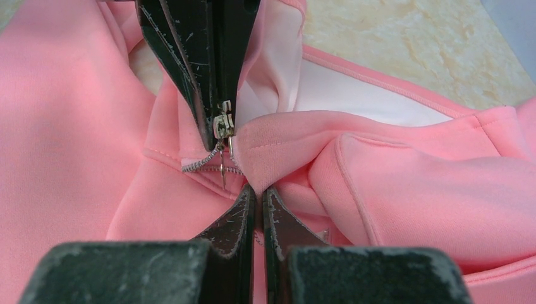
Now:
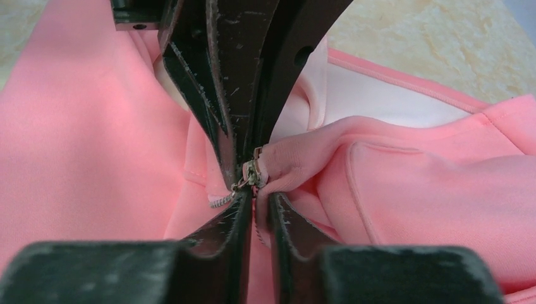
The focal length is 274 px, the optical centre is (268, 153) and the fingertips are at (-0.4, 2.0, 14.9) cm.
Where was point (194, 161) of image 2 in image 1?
[153, 138]
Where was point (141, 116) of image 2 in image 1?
[109, 98]
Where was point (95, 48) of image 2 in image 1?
[71, 33]
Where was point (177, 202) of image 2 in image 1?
[134, 178]
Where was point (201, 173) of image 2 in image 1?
[158, 150]
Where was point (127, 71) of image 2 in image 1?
[100, 56]
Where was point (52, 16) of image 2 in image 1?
[35, 3]
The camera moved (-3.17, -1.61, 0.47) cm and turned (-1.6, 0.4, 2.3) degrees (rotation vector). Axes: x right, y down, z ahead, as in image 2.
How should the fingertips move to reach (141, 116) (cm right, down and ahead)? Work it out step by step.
Same point in image 1: (109, 98)
Lens distortion: small
With the camera's turn undone = (109, 98) rotated by (1.6, -0.4, -2.3) degrees = (103, 96)
Shift in x = 103 - 141 = -38 px
Pixels from centre = 103 - 268 = -165 px
Depth = (focal length · move right - pixels from centre · move ahead) / shift = (274 · (-3.17) - (-165) · 0.47) / (-38) = (-868.58 - (-77.55)) / (-38) = -791.03 / (-38) = 20.8 cm
Right of the camera = (x - centre x) · depth / focal length = (141 - 268) · 20.8 / 274 = -9.6 cm
Down from the camera = (y - centre y) · depth / focal length = (116 - 153) · 20.8 / 274 = -2.8 cm
Offset = (right, down, depth) - fingertips = (-9.6, -2.8, 20.8) - (-0.4, 2.0, 14.9) = (-9.2, -4.8, 5.9) cm
Would closing now pinch that exact spot? no
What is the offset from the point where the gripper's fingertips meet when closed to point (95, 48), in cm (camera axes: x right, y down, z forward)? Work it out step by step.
Same point in image 1: (71, 33)
Lens distortion: small
With the camera's turn undone = (71, 33) rotated by (1.6, -0.4, -2.3) degrees = (61, 31)
Shift in x = 61 - 95 = -34 px
Pixels from centre = 61 - 268 = -207 px
Depth = (focal length · move right - pixels from centre · move ahead) / shift = (274 · (-3.17) - (-207) · 0.47) / (-34) = (-868.58 - (-97.29)) / (-34) = -771.29 / (-34) = 22.7 cm
Right of the camera ≈ -14.5 cm
Down from the camera ≈ -8.8 cm
Offset = (right, down, depth) - fingertips = (-14.5, -8.8, 22.7) - (-0.4, 2.0, 14.9) = (-14.1, -10.8, 7.8) cm
Would closing now pinch that exact spot? no
